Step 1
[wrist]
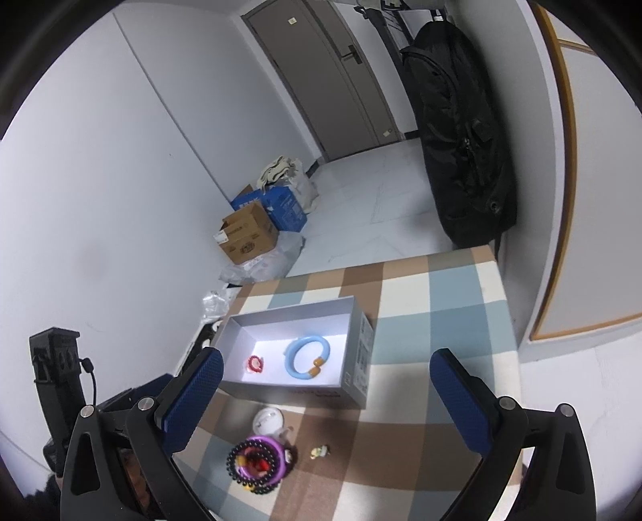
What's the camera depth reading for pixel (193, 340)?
Approximately 1045 mm.
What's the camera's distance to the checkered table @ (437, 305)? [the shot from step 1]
Approximately 257 mm.
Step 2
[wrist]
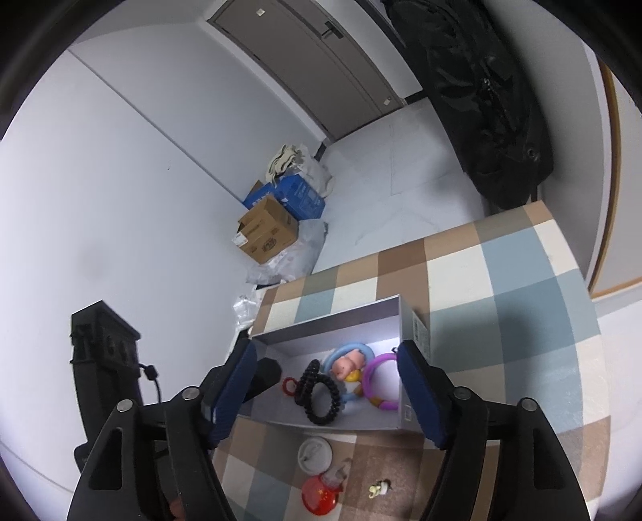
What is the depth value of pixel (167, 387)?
Approximately 783 mm.
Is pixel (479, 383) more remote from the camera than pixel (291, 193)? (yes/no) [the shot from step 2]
No.
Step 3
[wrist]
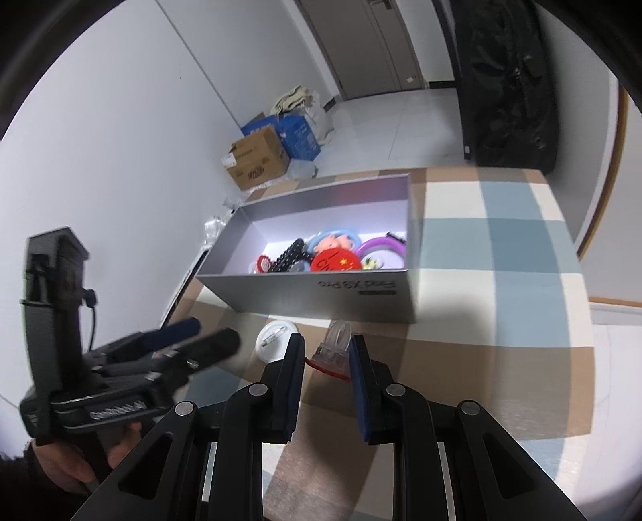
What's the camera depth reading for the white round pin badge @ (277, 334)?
Approximately 204 mm.
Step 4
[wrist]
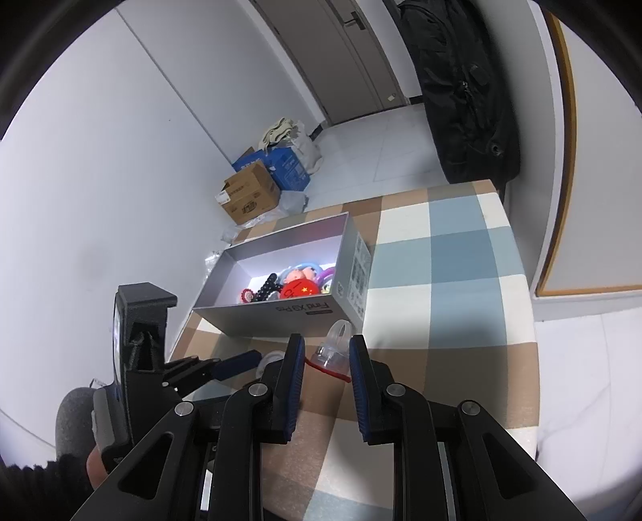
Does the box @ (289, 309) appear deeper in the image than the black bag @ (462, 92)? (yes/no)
No.
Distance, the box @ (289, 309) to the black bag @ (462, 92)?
Approximately 397 mm.
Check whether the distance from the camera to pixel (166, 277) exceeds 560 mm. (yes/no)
Yes.
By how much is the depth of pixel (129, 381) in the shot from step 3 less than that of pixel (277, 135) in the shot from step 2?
1650 mm.
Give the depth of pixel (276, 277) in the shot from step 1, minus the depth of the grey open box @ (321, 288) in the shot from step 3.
1002 mm.
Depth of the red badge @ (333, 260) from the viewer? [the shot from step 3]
Approximately 204 mm.
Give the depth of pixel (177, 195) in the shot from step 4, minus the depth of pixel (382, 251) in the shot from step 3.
770 mm.
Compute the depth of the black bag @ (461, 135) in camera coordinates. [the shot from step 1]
Approximately 288 mm.
